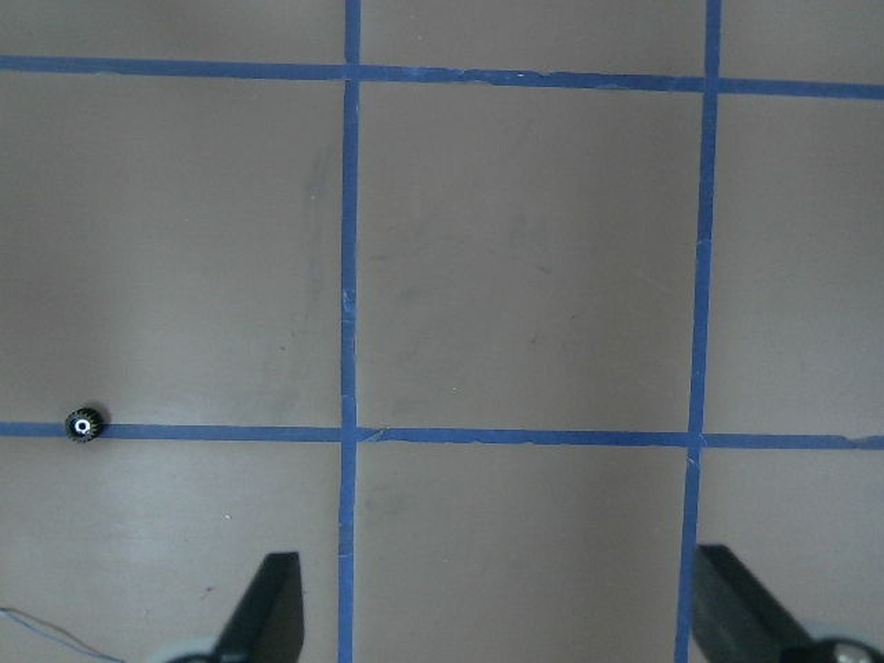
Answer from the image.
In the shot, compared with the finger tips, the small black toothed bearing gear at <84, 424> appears higher.
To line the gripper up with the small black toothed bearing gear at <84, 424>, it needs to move 0.25 m left.
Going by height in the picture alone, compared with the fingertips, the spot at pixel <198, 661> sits lower.
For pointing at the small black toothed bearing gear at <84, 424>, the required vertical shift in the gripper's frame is down.
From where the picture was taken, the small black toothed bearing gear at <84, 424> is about 0.42 m away.
